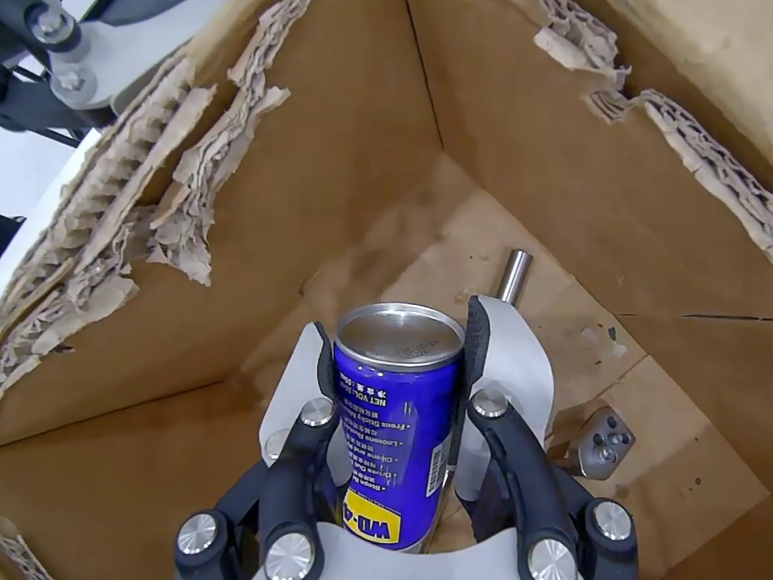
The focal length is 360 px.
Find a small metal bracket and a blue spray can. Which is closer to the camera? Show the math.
Small metal bracket: at (602, 447), depth ≈ 19.8 cm
Blue spray can: at (395, 412), depth ≈ 10.5 cm
Compare the depths: 10.5 < 19.8
Answer: blue spray can
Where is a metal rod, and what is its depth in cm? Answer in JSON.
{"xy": [516, 274], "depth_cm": 21.1}
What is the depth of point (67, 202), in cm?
9.0
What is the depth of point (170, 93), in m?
0.09
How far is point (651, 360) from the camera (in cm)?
21.7
